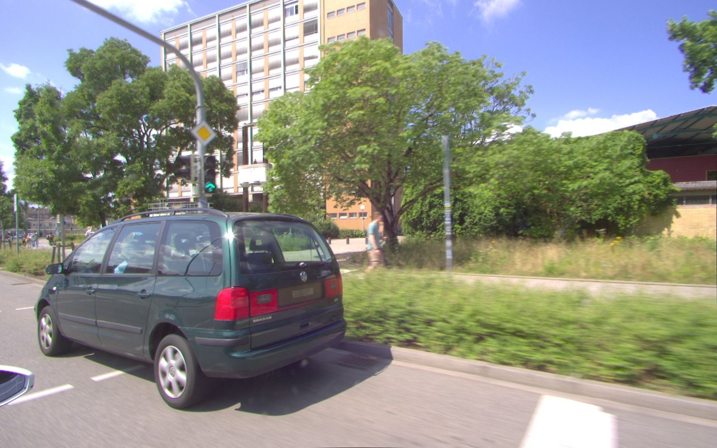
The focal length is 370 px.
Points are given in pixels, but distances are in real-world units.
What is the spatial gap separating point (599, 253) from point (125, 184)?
121ft

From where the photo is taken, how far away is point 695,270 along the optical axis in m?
8.62

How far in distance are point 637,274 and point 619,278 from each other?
500 millimetres

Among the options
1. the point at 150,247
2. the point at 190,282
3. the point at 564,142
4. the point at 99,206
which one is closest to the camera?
the point at 190,282

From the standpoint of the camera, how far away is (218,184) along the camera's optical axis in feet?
26.7

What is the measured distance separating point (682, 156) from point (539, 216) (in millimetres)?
30957

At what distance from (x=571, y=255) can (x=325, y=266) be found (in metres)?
9.90

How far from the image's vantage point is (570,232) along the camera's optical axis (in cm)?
1580

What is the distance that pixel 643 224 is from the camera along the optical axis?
19002 millimetres

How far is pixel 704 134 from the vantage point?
114 ft

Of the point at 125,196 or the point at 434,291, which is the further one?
the point at 125,196

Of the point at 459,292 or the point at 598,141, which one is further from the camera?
the point at 598,141

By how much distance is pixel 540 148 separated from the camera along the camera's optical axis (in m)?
11.9

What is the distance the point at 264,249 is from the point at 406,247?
41.7 ft

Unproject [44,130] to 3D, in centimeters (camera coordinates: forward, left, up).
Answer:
(1270, 1090, 333)

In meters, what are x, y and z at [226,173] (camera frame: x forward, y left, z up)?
(44.86, 16.18, 6.81)

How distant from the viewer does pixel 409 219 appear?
2356 centimetres

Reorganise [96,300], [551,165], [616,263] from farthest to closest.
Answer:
[551,165], [616,263], [96,300]

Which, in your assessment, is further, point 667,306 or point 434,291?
point 434,291

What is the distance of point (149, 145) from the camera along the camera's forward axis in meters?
35.1

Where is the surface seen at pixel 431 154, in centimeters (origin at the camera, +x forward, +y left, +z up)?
(1737, -346, 351)

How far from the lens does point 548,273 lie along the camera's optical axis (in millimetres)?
9753

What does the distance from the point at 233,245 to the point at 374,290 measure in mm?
2083
